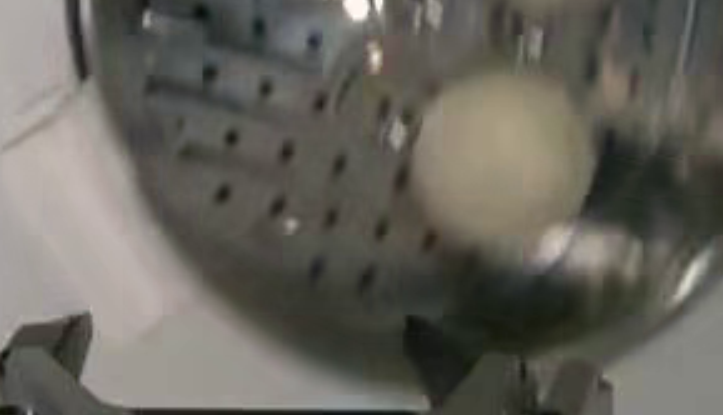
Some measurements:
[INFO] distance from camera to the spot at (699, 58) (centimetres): 40.1
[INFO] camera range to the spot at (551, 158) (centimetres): 34.1
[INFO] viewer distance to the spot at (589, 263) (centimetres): 36.3
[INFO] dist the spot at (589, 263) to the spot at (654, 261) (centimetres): 2.6
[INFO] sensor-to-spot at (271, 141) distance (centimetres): 34.2
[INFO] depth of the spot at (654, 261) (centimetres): 34.6
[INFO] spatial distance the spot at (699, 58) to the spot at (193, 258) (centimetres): 25.8
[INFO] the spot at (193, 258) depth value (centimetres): 27.3
